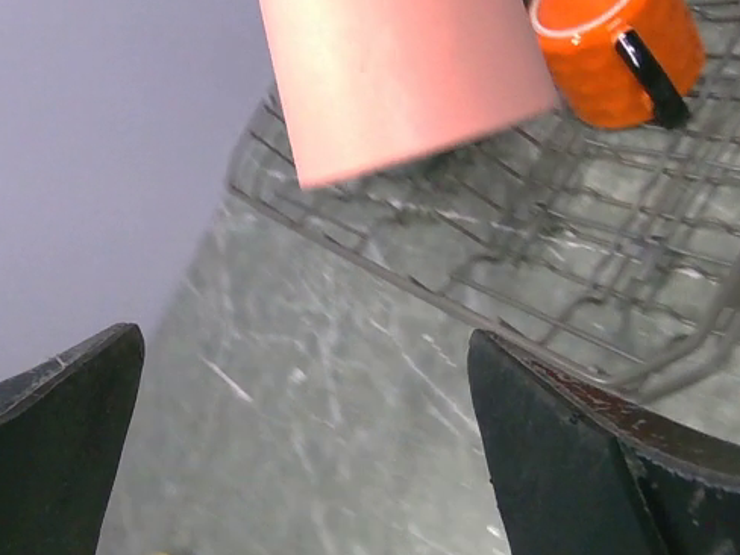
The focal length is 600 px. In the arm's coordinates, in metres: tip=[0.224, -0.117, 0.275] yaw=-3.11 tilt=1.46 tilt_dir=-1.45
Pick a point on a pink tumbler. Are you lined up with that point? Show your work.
Pink tumbler: at (407, 55)
Going straight down, the gripper lands at: (649, 502)
Offset right in the picture ≈ 0.039 m (measured parallel to the ground, though from here the point appears left of the landing spot)
Offset up in the picture ≈ 0.072 m
Picture right, in the arm's axes = (cos(yaw), sin(yaw)) = (cos(-3.11), sin(-3.11)) = (-1.000, -0.032)
Picture up, in the arm's axes = (-sin(yaw), cos(yaw)) = (0.032, -1.000)
Move = offset right × picture right + offset up × picture up = 0.039 × (-1.000, -0.032) + 0.072 × (0.032, -1.000) = (-0.037, -0.073) m
Goal = tip + move = (0.224, -0.117) + (-0.037, -0.073) = (0.187, -0.190) m
Length of the move = √((-0.037)² + (-0.073)²) = 0.082 m
Lined up (within 0.02 m)? 0.082 ≥ 0.02, so no
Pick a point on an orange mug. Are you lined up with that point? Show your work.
Orange mug: at (611, 23)
Going straight down, the gripper lands at: (649, 502)
Offset right in the picture ≈ 0.075 m (measured parallel to the ground, though from here the point appears left of the landing spot)
Offset up in the picture ≈ 0.239 m
Picture right, in the arm's axes = (cos(yaw), sin(yaw)) = (cos(-3.11), sin(-3.11)) = (-1.000, -0.032)
Picture up, in the arm's axes = (-sin(yaw), cos(yaw)) = (0.032, -1.000)
Move = offset right × picture right + offset up × picture up = 0.075 × (-1.000, -0.032) + 0.239 × (0.032, -1.000) = (-0.067, -0.241) m
Goal = tip + move = (0.224, -0.117) + (-0.067, -0.241) = (0.157, -0.358) m
Length of the move = √((-0.067)² + (-0.241)²) = 0.250 m
Lined up (within 0.02 m)? 0.250 ≥ 0.02, so no
